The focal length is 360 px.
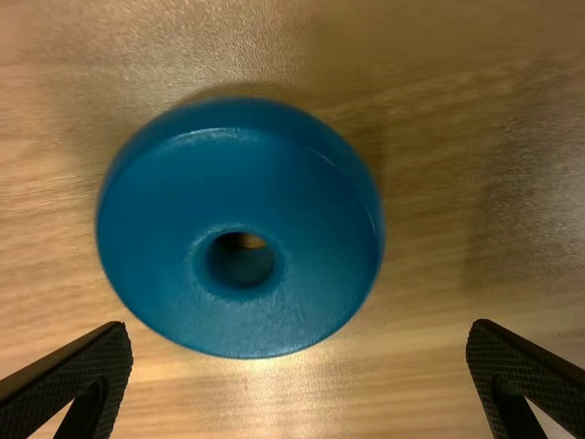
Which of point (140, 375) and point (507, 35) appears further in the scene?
point (140, 375)

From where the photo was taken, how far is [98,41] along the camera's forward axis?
7.4 centimetres

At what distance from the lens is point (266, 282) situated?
83 mm

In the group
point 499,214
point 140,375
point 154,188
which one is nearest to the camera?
point 154,188

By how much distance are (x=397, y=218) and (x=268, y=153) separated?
45mm

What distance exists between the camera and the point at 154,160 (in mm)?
68

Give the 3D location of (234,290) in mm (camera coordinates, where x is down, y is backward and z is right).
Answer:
(17, -83, -14)

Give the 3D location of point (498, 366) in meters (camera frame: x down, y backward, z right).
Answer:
(0.029, -0.070, 0.040)

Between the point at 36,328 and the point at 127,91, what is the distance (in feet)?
0.283

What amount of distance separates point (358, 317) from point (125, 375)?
0.222ft

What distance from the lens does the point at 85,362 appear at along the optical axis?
0.219ft

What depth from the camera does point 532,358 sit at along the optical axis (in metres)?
0.065

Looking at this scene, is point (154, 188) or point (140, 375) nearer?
point (154, 188)

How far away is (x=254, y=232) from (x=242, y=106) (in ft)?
0.084

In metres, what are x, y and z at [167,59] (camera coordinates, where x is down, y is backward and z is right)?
(-0.034, -0.076, -0.027)

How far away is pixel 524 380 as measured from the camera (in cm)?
6.3

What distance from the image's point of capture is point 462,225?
98 millimetres

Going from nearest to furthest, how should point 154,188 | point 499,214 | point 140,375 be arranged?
point 154,188, point 499,214, point 140,375

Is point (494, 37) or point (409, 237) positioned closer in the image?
point (494, 37)

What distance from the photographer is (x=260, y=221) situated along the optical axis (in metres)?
0.074

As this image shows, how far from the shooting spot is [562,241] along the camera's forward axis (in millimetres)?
101

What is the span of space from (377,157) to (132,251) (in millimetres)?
61

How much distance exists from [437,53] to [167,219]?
0.067 metres
